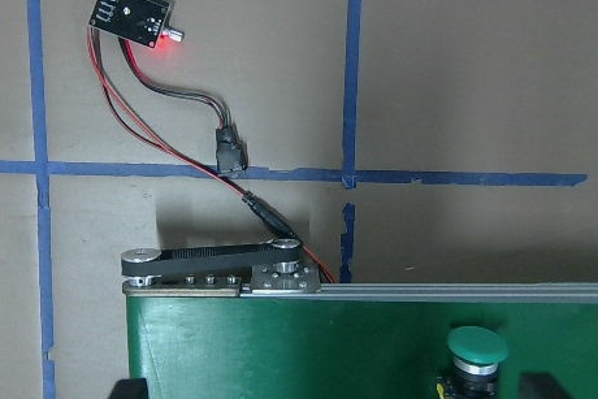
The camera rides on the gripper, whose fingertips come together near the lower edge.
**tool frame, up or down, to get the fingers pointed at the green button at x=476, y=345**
down

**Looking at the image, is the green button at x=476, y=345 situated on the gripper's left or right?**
right

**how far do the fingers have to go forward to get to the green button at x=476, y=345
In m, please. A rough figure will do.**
0.24

